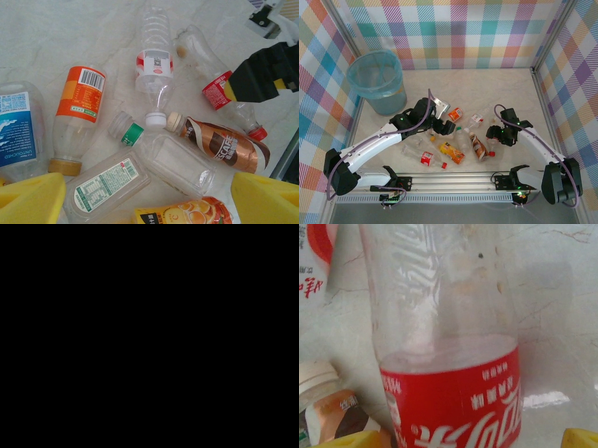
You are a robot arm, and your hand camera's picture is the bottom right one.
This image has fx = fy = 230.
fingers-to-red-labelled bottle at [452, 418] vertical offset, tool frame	up: 0.8 in
